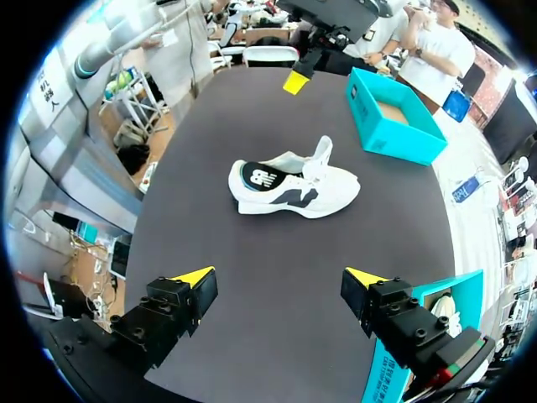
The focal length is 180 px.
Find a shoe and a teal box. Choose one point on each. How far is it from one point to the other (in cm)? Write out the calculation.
Shoe: at (291, 182), depth ≈ 31.3 cm
Teal box: at (416, 142), depth ≈ 39.8 cm
Offset in the image plane ≈ 42.9 cm
Depth offset = 39.8 - 31.3 = 8.5 cm
Total distance = sqrt(offset in the image plane^2 + depth offset^2) = sqrt(42.9^2 + 8.5^2) = 43.7 cm
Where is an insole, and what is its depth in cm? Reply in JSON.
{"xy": [262, 178], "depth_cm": 33.7}
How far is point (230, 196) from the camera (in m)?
0.41
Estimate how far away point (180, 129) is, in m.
0.52
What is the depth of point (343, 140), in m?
0.50
